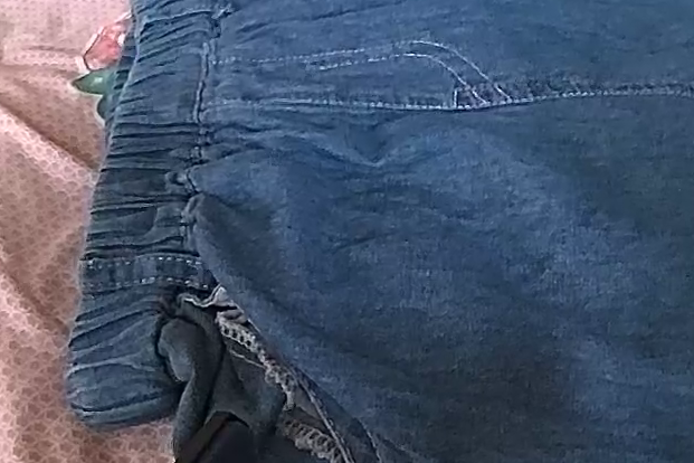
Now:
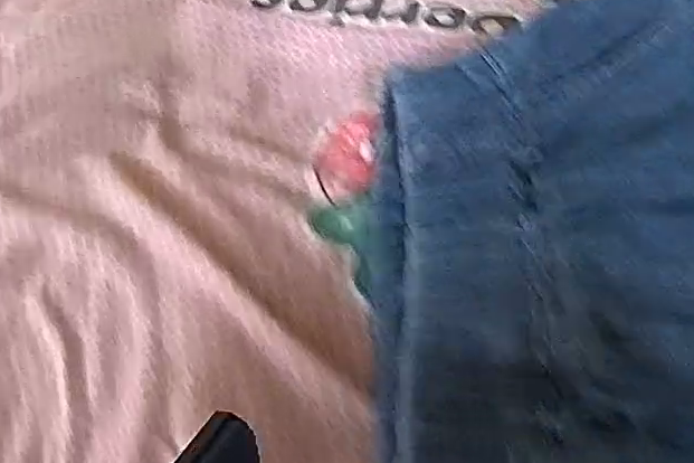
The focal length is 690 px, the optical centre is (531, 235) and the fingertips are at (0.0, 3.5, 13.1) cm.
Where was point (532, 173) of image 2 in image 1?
[221, 19]
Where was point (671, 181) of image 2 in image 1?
[320, 1]
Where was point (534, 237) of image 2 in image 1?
[210, 51]
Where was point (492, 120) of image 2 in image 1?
out of view
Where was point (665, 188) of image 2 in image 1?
[314, 6]
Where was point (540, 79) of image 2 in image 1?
out of view
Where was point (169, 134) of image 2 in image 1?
out of view
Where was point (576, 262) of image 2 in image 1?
[235, 59]
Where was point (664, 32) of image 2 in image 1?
out of view
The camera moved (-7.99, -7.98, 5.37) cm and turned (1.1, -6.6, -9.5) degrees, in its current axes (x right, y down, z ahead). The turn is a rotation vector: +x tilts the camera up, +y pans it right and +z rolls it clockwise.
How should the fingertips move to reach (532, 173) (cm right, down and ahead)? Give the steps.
Same point in image 1: (221, 19)
Lens distortion: too large to triangulate
Estimated depth ≈ 20.3 cm
Right of the camera = (x - centre x) × depth / focal length = (532 - 531) × 20.3 / 690 = 0.0 cm
Down from the camera = (y - centre y) × depth / focal length = (173 - 235) × 20.3 / 690 = -1.8 cm
Offset = (right, down, depth) - fingertips = (0.0, -1.8, 20.3) - (0.0, 3.5, 13.1) = (0.0, -5.3, 7.2) cm
If I closed now, would that point be between the fingertips? no
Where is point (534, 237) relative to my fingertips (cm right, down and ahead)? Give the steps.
Same point in image 1: (210, 51)
Lens distortion: too large to triangulate
Estimated depth ≈ 18.8 cm
Right of the camera = (x - centre x) × depth / focal length = (534 - 531) × 18.8 / 690 = 0.1 cm
Down from the camera = (y - centre y) × depth / focal length = (237 - 235) × 18.8 / 690 = 0.1 cm
Offset = (right, down, depth) - fingertips = (0.1, 0.1, 18.8) - (0.0, 3.5, 13.1) = (0.1, -3.4, 5.7) cm
If I closed now, would that point be between the fingertips? no
